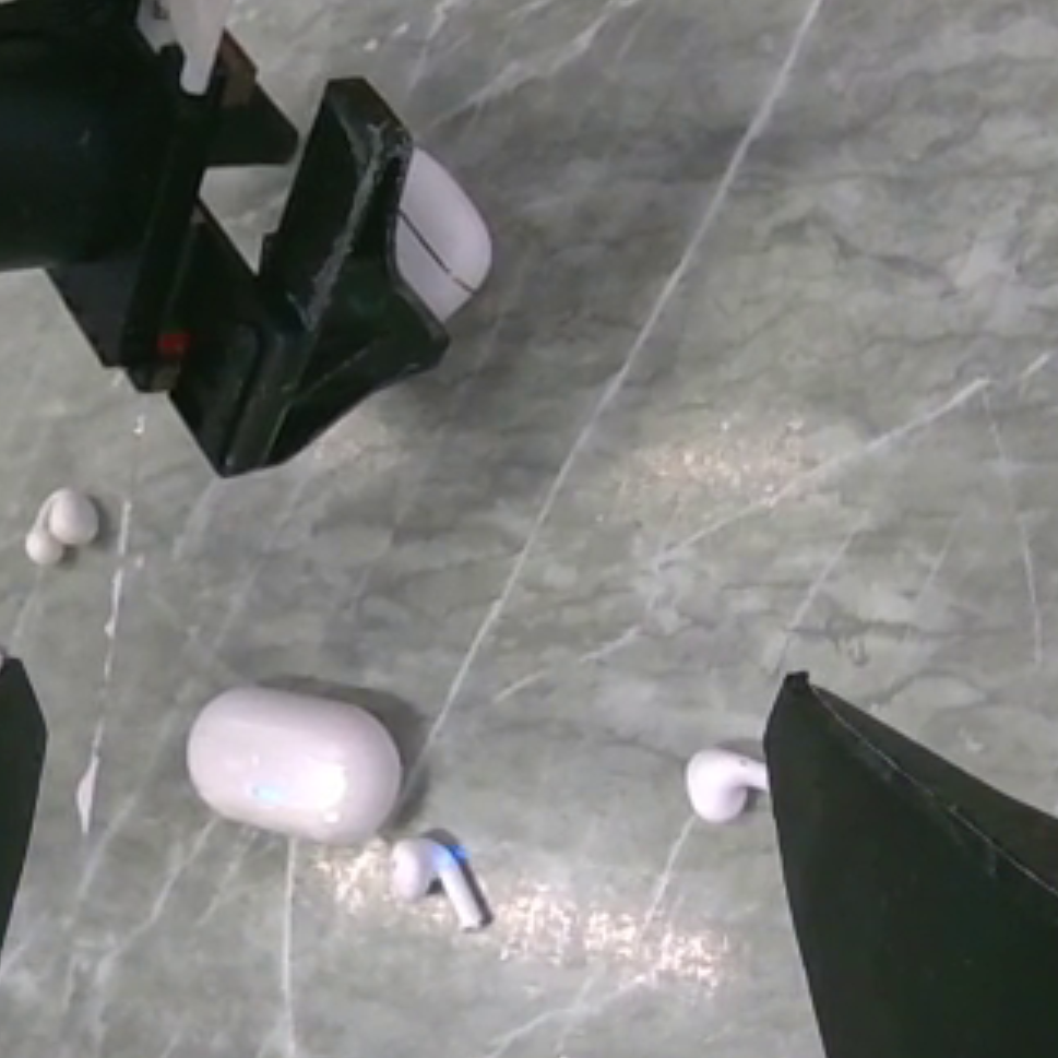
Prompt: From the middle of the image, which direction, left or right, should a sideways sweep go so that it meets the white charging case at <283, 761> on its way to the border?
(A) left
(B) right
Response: A

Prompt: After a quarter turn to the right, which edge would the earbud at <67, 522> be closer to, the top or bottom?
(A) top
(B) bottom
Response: A

